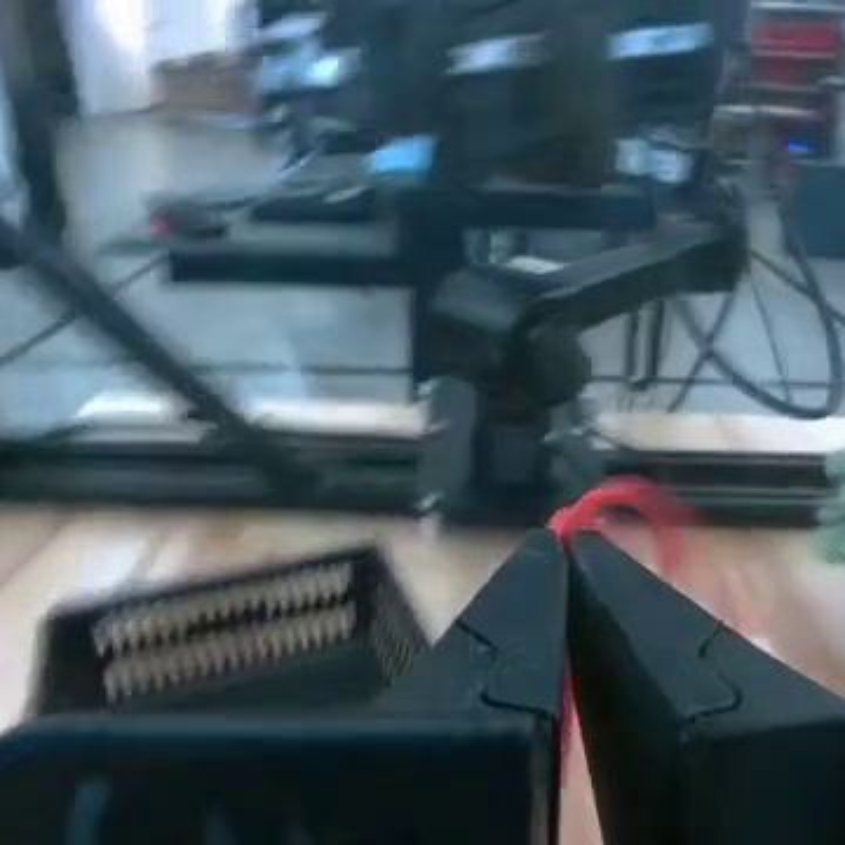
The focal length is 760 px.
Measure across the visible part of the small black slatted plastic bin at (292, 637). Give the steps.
True size: about 15.5 cm
Edge pixels: (36, 689), (414, 615)
Size in pixels = sqrt((414 - 36)^2 + (689 - 615)^2) = 385 px
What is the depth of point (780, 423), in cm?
65.2
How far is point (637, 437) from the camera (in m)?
0.606
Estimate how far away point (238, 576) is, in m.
0.369
